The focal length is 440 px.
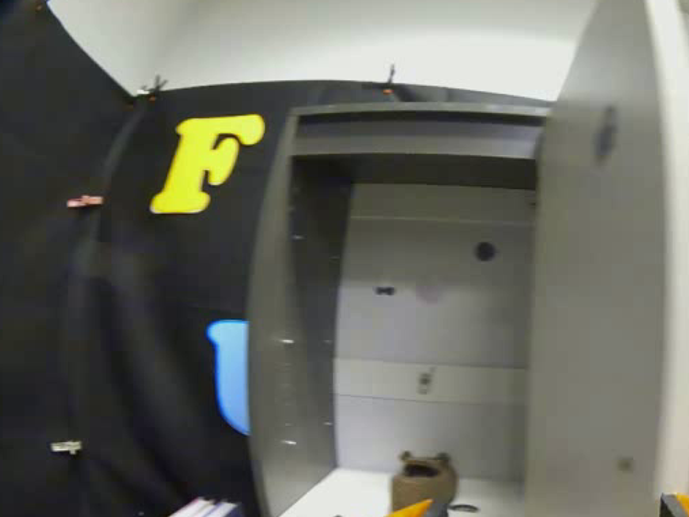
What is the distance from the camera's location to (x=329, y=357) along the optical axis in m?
0.788

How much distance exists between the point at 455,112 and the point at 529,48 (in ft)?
2.593

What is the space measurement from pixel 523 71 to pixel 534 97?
0.114 meters

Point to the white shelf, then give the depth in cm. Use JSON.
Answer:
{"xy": [336, 508], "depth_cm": 55.4}

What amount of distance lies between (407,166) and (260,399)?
1.422ft

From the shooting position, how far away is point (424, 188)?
2.741 feet

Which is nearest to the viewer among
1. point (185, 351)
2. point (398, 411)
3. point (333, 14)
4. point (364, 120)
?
point (364, 120)

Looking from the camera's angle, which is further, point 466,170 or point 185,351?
point 185,351

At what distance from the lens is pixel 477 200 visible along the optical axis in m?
0.798

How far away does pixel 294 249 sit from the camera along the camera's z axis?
65.2 cm

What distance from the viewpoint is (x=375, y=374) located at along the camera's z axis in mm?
778

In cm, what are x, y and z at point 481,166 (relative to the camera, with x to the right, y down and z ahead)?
(19.3, -15.8, 62.9)

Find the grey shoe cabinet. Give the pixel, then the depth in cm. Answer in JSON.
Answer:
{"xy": [295, 309], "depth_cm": 66.1}

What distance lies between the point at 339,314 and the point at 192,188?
0.605 meters

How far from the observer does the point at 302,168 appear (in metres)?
0.658

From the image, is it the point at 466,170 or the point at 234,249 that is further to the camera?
the point at 234,249

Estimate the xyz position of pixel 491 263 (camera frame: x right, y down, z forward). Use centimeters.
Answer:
(26.0, 0.9, 76.1)

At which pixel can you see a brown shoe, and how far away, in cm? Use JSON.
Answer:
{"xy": [424, 479], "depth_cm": 55.2}

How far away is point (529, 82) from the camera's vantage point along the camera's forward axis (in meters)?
1.051

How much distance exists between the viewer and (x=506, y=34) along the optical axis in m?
1.128
